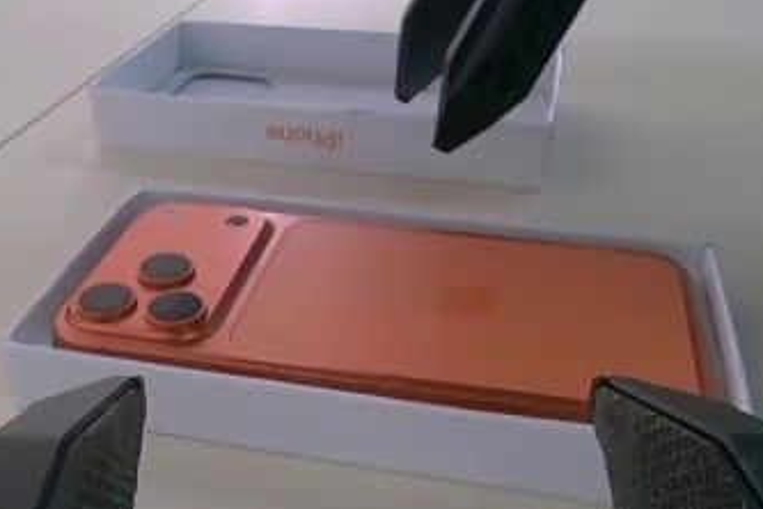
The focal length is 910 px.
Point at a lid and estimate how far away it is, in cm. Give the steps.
Pixel: (319, 113)
Edge pixels: (103, 73), (553, 117)
Apparent size = √((553 − 103)² + (117 − 73)²) = 452 px
Real size ≈ 18.6 cm
Depth = focal length × real size / apparent size = 910 × 18.6 / 452 = 37.4 cm
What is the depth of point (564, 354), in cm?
21.9
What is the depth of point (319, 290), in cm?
24.6
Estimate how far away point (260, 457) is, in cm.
21.6
